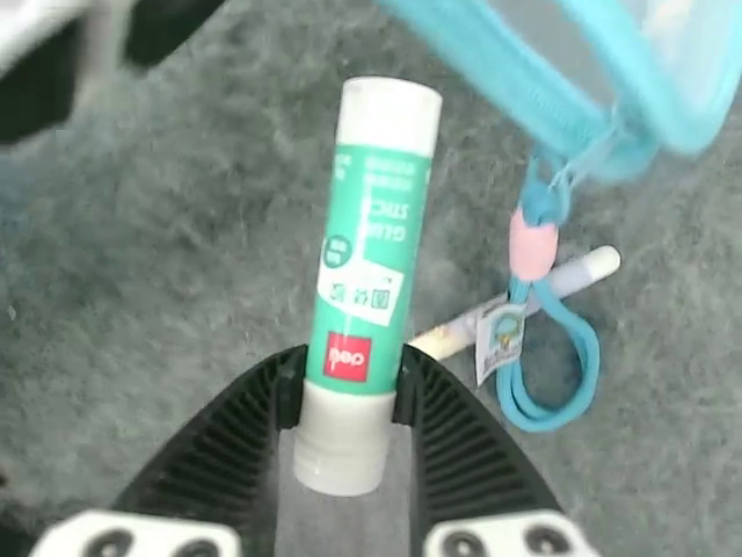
Which of these two is further from the camera: the pink bead near (536, 247), the glue stick near (370, 268)? Answer: Of the pink bead near (536, 247) and the glue stick near (370, 268), the one farther from the camera is the pink bead.
Grasp planning: width of the glue stick near (370, 268)? Answer: For the glue stick near (370, 268), the width is 2.1 centimetres.
Roughly how long would you say the glue stick near (370, 268) is? Answer: The actual length of the glue stick near (370, 268) is close to 9.2 centimetres.
